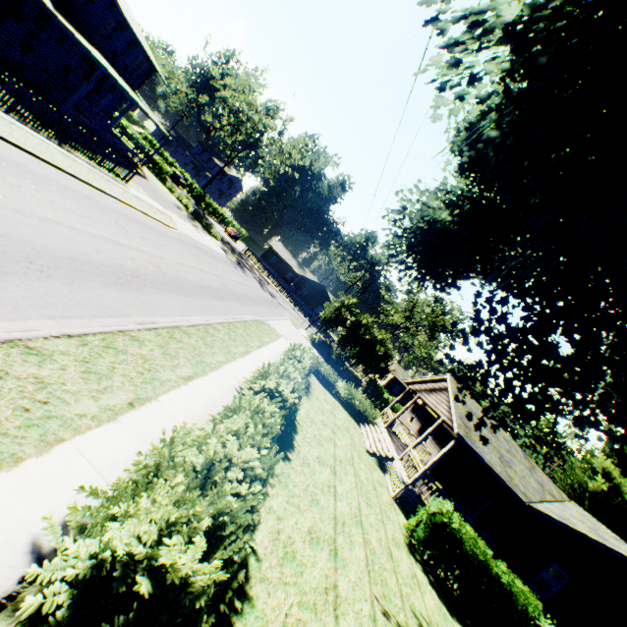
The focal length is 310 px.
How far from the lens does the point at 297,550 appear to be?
6.84 meters

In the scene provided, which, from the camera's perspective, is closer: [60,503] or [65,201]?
[60,503]

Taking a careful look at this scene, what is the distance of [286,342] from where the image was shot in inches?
922

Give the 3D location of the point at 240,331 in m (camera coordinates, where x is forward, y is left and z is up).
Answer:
(15.79, 3.69, -0.91)

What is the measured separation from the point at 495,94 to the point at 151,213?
65.4ft

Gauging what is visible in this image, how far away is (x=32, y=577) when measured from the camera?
3.01 metres

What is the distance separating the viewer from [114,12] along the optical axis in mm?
22843

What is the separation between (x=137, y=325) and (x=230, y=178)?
76.6 metres

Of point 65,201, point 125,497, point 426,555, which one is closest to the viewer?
point 125,497

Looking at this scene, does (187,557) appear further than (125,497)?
No

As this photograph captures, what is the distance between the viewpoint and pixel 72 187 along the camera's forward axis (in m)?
12.7

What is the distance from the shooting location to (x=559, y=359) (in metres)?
4.37

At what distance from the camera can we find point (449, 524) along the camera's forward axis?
11.8 meters

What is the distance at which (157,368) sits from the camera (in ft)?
25.2

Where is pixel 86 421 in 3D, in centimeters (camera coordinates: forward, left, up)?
(501, 361, -171)

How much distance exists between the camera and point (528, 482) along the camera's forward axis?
1637cm

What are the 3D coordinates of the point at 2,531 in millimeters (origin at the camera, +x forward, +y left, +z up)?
(3252, 3221, -2251)

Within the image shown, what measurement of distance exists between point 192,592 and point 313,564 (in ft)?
15.5

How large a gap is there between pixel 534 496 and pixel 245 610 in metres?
16.6

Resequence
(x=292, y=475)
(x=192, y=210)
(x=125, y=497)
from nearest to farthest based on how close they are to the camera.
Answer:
(x=125, y=497)
(x=292, y=475)
(x=192, y=210)

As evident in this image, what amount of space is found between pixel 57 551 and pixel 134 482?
100 cm

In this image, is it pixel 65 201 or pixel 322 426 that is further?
pixel 322 426

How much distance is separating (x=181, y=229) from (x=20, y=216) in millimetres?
17275
